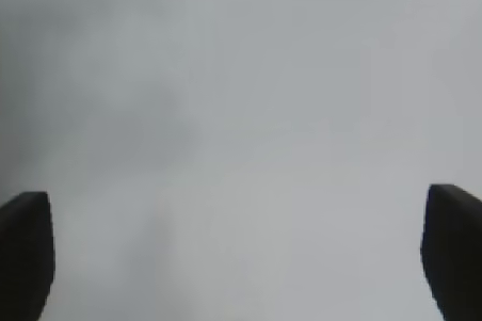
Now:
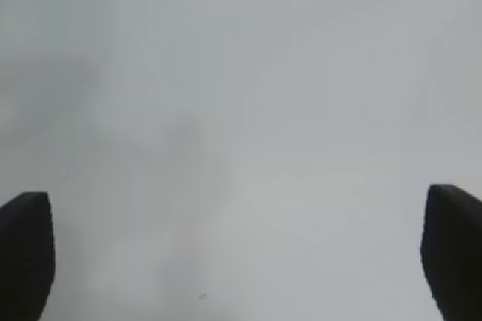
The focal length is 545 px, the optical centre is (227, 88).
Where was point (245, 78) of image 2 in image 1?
[252, 85]
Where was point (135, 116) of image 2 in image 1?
[147, 130]
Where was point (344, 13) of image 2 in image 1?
[355, 2]
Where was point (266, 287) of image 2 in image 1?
[270, 305]
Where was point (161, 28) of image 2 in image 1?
[165, 22]
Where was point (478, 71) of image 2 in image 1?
out of view
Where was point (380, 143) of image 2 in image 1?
[379, 161]
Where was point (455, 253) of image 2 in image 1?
on the gripper
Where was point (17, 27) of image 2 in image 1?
[18, 21]
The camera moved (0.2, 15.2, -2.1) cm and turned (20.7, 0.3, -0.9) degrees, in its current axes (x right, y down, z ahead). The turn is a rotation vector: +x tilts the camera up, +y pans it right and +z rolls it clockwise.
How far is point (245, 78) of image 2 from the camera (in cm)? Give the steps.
In image 1: (252, 85)
Lens distortion: small
Without the rotation = (252, 85) rotated by (-20.7, -0.3, 0.9) degrees = (249, 291)
Parallax in y = 291 - 78 = 213 px
Pixels from centre = 291 - 88 = 203 px
Depth = (focal length * move down - pixels from centre * move ahead) / parallax = (545 * 15.2 - 203 * (-2.1)) / 213 = (8284 - (-426.3)) / 213 = 8710.3 / 213 = 40.9 cm
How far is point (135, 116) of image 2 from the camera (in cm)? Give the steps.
In image 1: (147, 130)
Lens distortion: small
Without the rotation = (147, 130) rotated by (-20.7, -0.3, 0.9) degrees = (133, 342)
Parallax in y = 342 - 116 = 226 px
Pixels from centre = 342 - 88 = 254 px
Depth = (focal length * move down - pixels from centre * move ahead) / parallax = (545 * 15.2 - 254 * (-2.1)) / 226 = (8284 - (-533.4)) / 226 = 8817.4 / 226 = 39.0 cm
